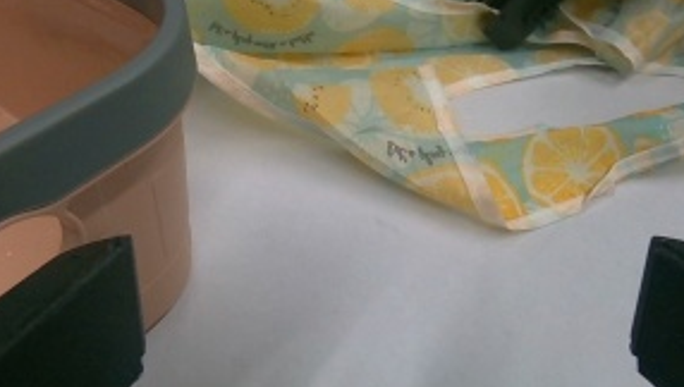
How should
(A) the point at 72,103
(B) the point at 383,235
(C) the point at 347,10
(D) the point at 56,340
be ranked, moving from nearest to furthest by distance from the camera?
1. (D) the point at 56,340
2. (A) the point at 72,103
3. (B) the point at 383,235
4. (C) the point at 347,10

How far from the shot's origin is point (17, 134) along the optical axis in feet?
0.276

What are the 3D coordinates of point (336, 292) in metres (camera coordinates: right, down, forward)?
(-0.002, 0.034, 0.176)

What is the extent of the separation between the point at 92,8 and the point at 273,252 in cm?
9.4

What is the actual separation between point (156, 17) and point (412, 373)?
123 millimetres

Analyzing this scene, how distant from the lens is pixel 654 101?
0.891 feet

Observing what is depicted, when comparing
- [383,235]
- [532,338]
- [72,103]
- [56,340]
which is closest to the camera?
[56,340]

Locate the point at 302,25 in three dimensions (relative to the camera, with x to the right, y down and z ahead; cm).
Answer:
(-1.9, -7.9, 24.9)

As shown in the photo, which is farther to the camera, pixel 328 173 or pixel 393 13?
pixel 393 13

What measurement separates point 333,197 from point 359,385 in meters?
0.078

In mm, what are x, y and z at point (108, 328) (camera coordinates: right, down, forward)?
(-34, 19, 73)

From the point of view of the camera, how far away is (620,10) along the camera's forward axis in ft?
0.950

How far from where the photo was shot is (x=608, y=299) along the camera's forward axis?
7.25 inches

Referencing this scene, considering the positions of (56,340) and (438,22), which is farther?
(438,22)

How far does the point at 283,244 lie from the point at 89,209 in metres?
0.089

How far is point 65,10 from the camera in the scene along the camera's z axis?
156mm

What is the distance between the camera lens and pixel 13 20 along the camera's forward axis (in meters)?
0.178

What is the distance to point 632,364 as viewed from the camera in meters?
0.167

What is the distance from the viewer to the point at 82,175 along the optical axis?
0.095 meters

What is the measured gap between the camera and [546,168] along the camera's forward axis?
0.222m

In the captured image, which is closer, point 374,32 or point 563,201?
point 563,201

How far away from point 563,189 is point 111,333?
192mm

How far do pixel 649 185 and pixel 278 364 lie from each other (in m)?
0.179
